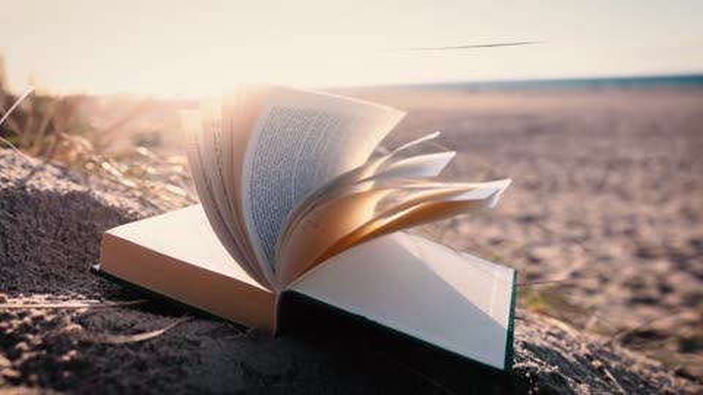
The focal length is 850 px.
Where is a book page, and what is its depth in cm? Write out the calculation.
Location: (371, 221)
Edges: (280, 250), (508, 183)
Span in pixels = sqrt((508 - 280)^2 + (250 - 183)^2) = 238 px
Actual span ≈ 14.7 cm
Distance = focal length * actual span / span in pixels = 850 * 14.7 / 238 = 52.5 cm
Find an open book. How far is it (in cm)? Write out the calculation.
Location: (320, 224)
Edges: (109, 230), (513, 277)
Span in pixels = sqrt((513 - 109)^2 + (277 - 230)^2) = 407 px
Actual span ≈ 25.7 cm
Distance = focal length * actual span / span in pixels = 850 * 25.7 / 407 = 53.7 cm
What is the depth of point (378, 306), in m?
0.518
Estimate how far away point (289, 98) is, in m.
0.533
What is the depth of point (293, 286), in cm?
51.8
